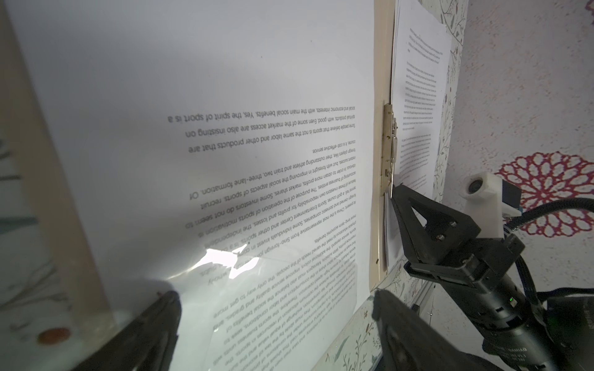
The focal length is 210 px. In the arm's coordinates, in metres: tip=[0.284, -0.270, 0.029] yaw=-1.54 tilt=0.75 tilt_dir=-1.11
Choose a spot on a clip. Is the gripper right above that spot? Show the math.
Clip: pixel (389, 150)
Where the gripper would land: (240, 270)
Offset right in the picture ~ 0.185 m
Offset up in the picture ~ 0.060 m
Picture right, in the arm's axes = (cos(yaw), sin(yaw)) = (cos(-1.54), sin(-1.54)) = (0.031, -1.000)
Picture up, in the arm's axes = (-sin(yaw), cos(yaw)) = (1.000, 0.031)
Move = offset right * picture right + offset up * picture up = 0.185 * (0.031, -1.000) + 0.060 * (1.000, 0.031) = (0.066, -0.183) m
Target = tip + move = (0.284, -0.270) + (0.066, -0.183) = (0.350, -0.453) m
Length of the move = sqrt(0.066**2 + (-0.183)**2) = 0.195 m
Lined up (within 0.02 m)? 0.195 >= 0.02, so no
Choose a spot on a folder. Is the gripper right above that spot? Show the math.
Folder: pixel (382, 64)
Where the gripper would land: (240, 270)
Offset right in the picture ~ 0.159 m
Offset up in the picture ~ 0.136 m
Picture right, in the arm's axes = (cos(yaw), sin(yaw)) = (cos(-1.54), sin(-1.54)) = (0.031, -1.000)
Picture up, in the arm's axes = (-sin(yaw), cos(yaw)) = (1.000, 0.031)
Move = offset right * picture right + offset up * picture up = 0.159 * (0.031, -1.000) + 0.136 * (1.000, 0.031) = (0.141, -0.155) m
Target = tip + move = (0.284, -0.270) + (0.141, -0.155) = (0.425, -0.425) m
Length of the move = sqrt(0.141**2 + (-0.155)**2) = 0.210 m
Lined up (within 0.02 m)? 0.210 >= 0.02, so no
